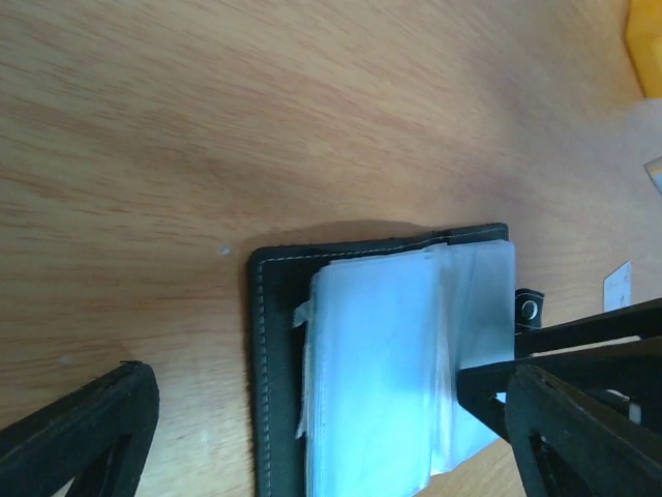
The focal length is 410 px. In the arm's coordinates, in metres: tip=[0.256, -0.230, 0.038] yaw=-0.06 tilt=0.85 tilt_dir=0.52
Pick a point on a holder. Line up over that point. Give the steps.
Holder: at (271, 342)
Spot straight below the gripper: (262, 360)
Error right in the picture ≈ 0.003 m
Error up in the picture ≈ 0.004 m
Picture right, in the arm's axes = (cos(yaw), sin(yaw)) = (cos(-0.06), sin(-0.06)) = (0.998, -0.060)
Picture up, in the arm's axes = (-sin(yaw), cos(yaw)) = (0.060, 0.998)
Move = error right × picture right + error up × picture up = 0.003 × (0.998, -0.060) + 0.004 × (0.060, 0.998) = (0.003, 0.004) m
New position = tip + move = (0.256, -0.230) + (0.003, 0.004) = (0.259, -0.226) m
Length of the move = √(0.003² + 0.004²) = 0.005 m
Lined up to begin with (within 0.02 m)? 0.005 < 0.02, so yes
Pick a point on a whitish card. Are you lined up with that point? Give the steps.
Whitish card: at (618, 284)
Spot straight below the gripper: (262, 360)
Error right in the picture ≈ 0.385 m
Error up in the picture ≈ -0.007 m, ignoring height (the point only appears above the landing spot because of the viewpoint)
Picture right, in the arm's axes = (cos(yaw), sin(yaw)) = (cos(-0.06), sin(-0.06)) = (0.998, -0.060)
Picture up, in the arm's axes = (-sin(yaw), cos(yaw)) = (0.060, 0.998)
Move = error right × picture right + error up × picture up = 0.385 × (0.998, -0.060) + (-0.007) × (0.060, 0.998) = (0.384, -0.030) m
New position = tip + move = (0.256, -0.230) + (0.384, -0.030) = (0.640, -0.260) m
Length of the move = √(0.384² + (-0.030)²) = 0.385 m
Lined up (within 0.02 m)? 0.385 ≥ 0.02, so no
